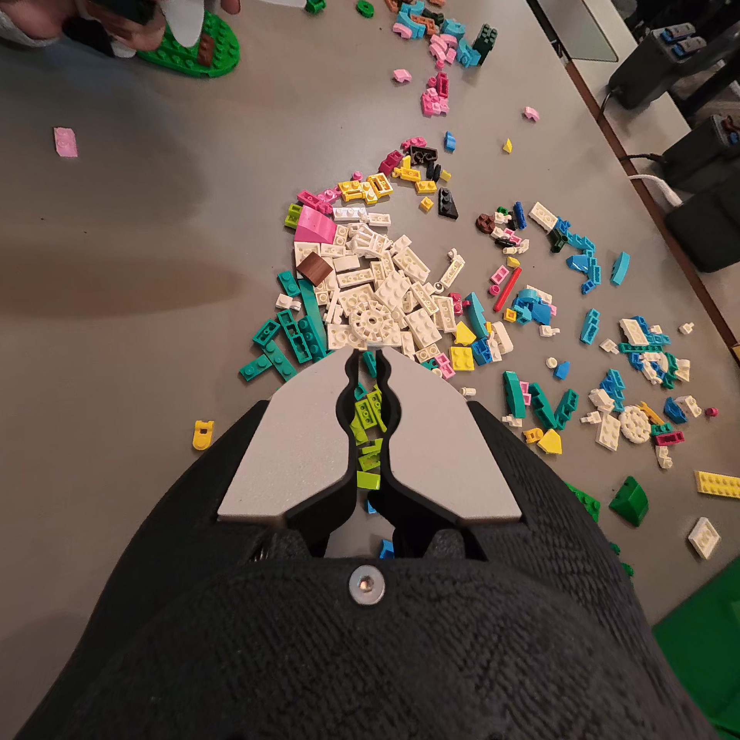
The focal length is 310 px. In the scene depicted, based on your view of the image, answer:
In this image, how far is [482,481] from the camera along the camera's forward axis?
0.071 metres

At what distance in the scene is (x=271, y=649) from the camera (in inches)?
1.70

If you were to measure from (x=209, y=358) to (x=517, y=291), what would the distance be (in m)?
0.224

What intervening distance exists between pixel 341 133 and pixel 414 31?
0.152 m

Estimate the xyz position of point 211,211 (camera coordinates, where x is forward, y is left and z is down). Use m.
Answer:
(0.190, 0.097, -0.097)

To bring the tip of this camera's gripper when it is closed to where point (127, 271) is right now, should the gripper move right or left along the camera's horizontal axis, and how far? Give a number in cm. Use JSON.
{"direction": "left", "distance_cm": 13.1}

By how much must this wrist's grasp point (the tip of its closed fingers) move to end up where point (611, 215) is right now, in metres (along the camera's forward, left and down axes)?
(0.159, -0.236, -0.143)

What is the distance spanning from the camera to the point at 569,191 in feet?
0.969

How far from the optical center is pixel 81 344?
0.503ft

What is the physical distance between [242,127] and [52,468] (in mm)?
228

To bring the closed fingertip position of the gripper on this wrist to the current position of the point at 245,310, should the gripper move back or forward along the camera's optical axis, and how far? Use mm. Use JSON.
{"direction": "forward", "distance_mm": 36}

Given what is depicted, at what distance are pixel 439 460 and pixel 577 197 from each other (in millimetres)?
341

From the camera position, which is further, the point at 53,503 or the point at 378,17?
the point at 378,17

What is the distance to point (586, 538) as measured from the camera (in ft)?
0.197

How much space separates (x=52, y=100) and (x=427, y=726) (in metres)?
0.311

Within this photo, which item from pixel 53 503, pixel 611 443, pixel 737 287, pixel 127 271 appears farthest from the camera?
pixel 737 287

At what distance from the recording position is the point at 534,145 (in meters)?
0.299

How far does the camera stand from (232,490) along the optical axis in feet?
0.226

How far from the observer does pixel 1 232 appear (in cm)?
15.6

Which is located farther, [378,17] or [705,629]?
[378,17]

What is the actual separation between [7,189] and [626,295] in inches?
17.20

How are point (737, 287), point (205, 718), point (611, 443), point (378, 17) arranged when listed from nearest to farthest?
point (205, 718) < point (611, 443) < point (378, 17) < point (737, 287)

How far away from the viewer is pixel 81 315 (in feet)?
0.513

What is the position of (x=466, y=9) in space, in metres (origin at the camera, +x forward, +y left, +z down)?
(0.326, -0.101, -0.379)

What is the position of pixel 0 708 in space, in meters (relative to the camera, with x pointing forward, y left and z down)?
(0.116, 0.138, 0.126)

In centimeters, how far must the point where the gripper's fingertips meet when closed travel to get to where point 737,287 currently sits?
44.5

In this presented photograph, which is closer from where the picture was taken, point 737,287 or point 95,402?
point 95,402
